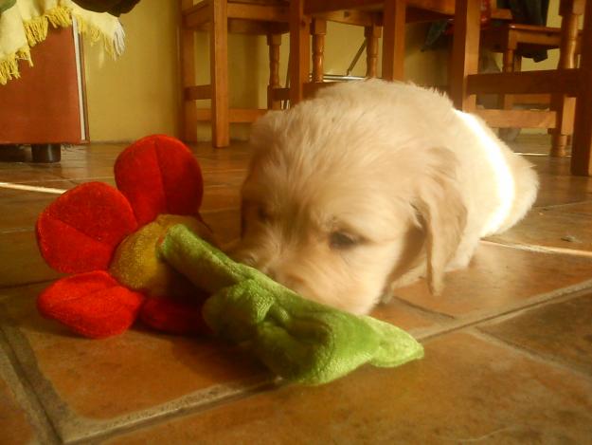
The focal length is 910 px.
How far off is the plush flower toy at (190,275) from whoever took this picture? 60.8 cm.
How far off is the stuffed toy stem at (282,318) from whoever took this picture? 54.4 cm.
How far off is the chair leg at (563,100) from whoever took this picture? 192.8 cm.
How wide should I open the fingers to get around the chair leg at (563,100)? 4.5 cm.
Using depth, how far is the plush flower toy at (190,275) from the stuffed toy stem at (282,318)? 9.2 cm.
